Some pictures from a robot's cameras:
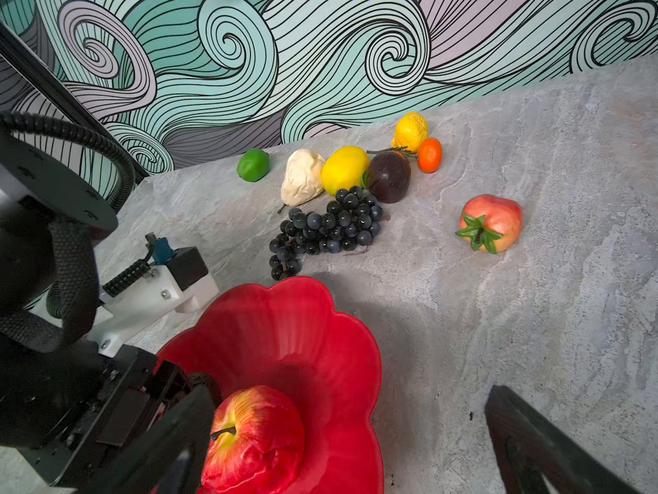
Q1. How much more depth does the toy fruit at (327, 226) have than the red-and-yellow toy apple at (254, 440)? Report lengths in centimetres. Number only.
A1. 13.3

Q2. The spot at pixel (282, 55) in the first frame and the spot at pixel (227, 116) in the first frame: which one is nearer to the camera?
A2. spot at pixel (282, 55) in the first frame

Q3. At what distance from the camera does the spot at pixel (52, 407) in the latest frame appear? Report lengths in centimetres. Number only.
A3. 15.8

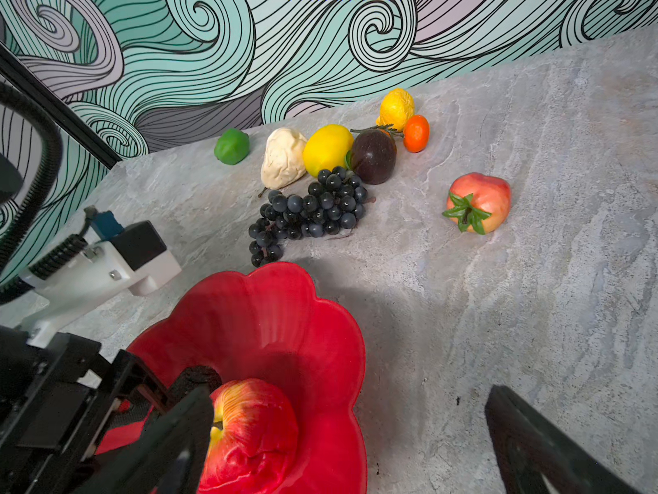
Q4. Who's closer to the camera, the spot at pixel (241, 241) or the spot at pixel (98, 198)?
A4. spot at pixel (241, 241)

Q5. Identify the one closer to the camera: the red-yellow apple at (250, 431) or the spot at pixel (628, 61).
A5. red-yellow apple at (250, 431)

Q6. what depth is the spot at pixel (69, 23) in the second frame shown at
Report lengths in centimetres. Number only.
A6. 53.9

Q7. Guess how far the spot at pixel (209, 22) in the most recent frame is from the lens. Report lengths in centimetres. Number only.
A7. 50.2

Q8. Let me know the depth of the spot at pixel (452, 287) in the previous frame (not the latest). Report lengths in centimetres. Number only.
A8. 28.5

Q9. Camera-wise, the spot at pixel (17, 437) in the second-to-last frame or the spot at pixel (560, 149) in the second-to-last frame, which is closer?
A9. spot at pixel (17, 437) in the second-to-last frame

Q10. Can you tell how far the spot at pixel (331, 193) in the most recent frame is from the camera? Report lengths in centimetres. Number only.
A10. 33.9

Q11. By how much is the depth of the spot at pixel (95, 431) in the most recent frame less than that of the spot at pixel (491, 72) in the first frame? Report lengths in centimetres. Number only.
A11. 29.5

